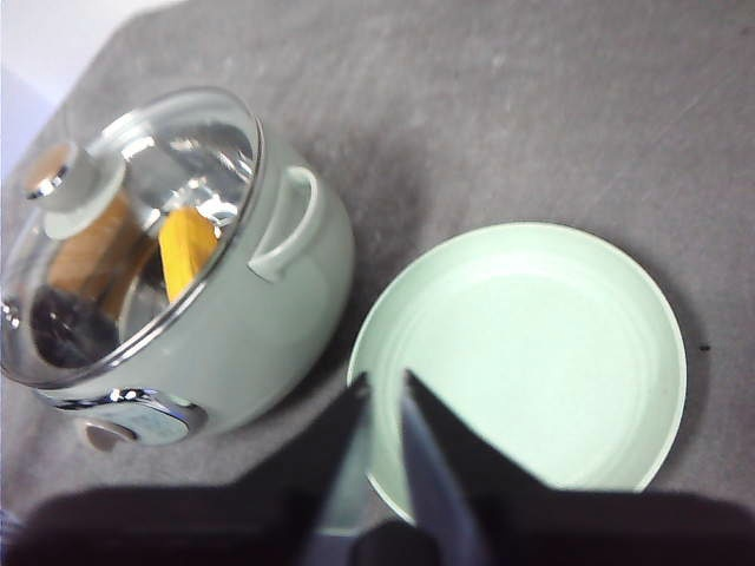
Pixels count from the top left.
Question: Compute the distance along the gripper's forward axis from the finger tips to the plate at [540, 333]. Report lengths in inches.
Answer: 7.2 in

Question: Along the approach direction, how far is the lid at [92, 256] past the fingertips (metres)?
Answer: 0.284 m

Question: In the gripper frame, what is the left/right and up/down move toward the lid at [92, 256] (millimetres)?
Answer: 230 mm left, then 61 mm down

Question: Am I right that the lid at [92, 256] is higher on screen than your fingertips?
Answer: yes

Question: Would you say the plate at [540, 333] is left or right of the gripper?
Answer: right

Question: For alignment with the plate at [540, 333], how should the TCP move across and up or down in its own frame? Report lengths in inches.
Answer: 3.8 in right, then 3.1 in down

